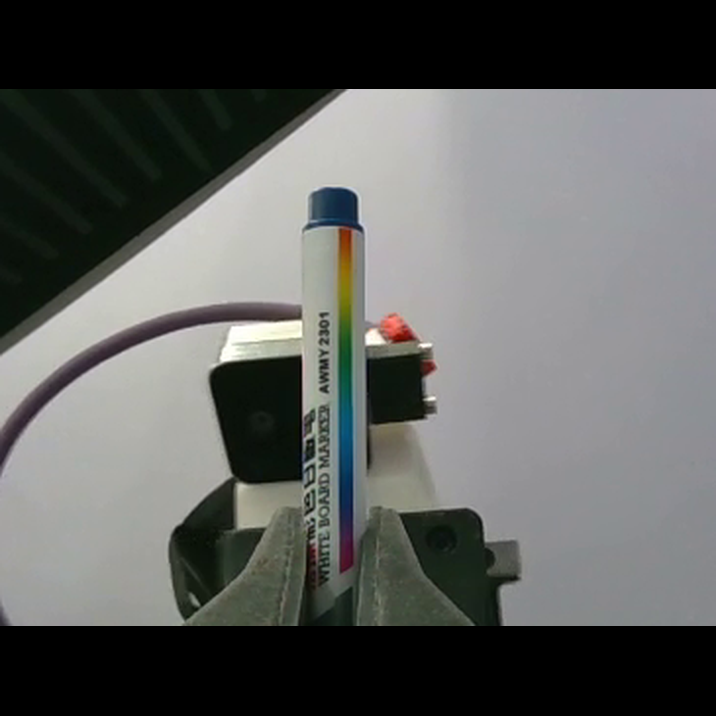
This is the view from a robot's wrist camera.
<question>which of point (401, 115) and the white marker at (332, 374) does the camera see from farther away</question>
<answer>Point (401, 115)</answer>
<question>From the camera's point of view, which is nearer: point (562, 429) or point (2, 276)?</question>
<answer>Point (562, 429)</answer>
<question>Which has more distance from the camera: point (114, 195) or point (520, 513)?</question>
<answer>Point (114, 195)</answer>
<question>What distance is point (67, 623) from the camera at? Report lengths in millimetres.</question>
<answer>812 mm</answer>
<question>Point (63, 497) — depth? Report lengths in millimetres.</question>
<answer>843 mm</answer>
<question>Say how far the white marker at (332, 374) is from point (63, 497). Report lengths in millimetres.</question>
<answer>803 mm</answer>
